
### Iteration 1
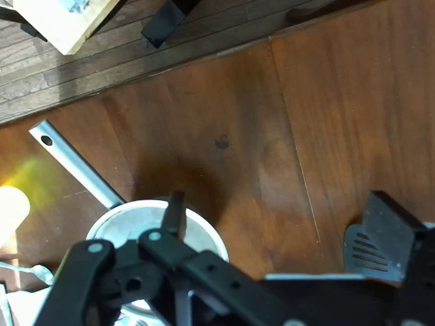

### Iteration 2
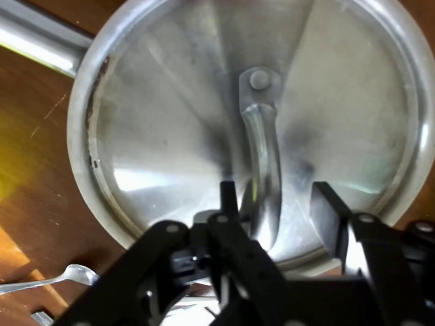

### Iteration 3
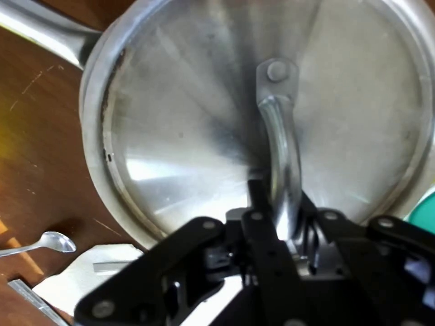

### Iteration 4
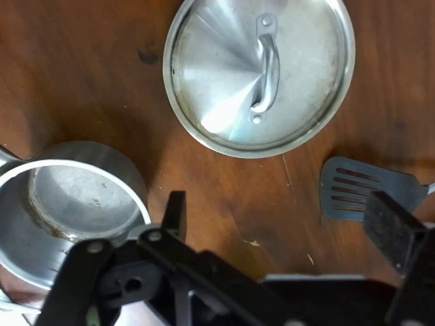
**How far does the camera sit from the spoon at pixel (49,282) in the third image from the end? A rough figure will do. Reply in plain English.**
The camera sees the spoon at pixel (49,282) in the third image from the end at a depth of 339 millimetres.

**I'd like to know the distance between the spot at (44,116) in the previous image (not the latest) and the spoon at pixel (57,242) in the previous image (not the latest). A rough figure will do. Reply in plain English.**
The real-world distance between the spot at (44,116) in the previous image (not the latest) and the spoon at pixel (57,242) in the previous image (not the latest) is approximately 144 millimetres.

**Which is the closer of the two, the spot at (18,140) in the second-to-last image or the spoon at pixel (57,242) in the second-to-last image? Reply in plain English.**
Of the spot at (18,140) in the second-to-last image and the spoon at pixel (57,242) in the second-to-last image, the lower depth value goes to the spot at (18,140) in the second-to-last image.

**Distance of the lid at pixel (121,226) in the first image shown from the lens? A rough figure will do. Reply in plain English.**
The lid at pixel (121,226) in the first image shown is at a depth of 426 millimetres.

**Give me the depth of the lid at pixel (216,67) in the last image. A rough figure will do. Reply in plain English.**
The photo places the lid at pixel (216,67) in the last image at a depth of 340 millimetres.

